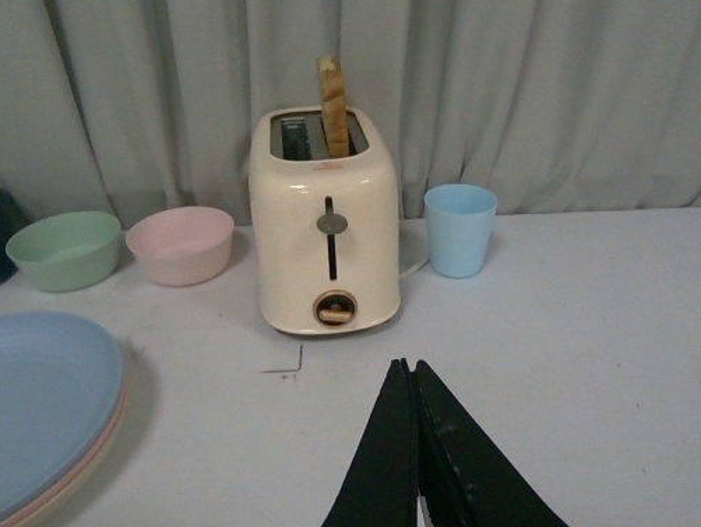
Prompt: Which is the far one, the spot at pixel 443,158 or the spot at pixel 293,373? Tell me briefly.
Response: The farther one is the spot at pixel 443,158.

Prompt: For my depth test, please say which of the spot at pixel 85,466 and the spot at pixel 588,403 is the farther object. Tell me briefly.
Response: The spot at pixel 588,403, it's more distant.

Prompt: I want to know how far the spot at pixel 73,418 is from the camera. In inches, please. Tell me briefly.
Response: Looks like 17.1 inches.

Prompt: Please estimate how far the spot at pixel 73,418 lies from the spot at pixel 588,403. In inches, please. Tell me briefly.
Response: I get 16.1 inches.

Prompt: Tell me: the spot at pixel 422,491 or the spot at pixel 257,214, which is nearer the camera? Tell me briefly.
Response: The closer one is the spot at pixel 422,491.

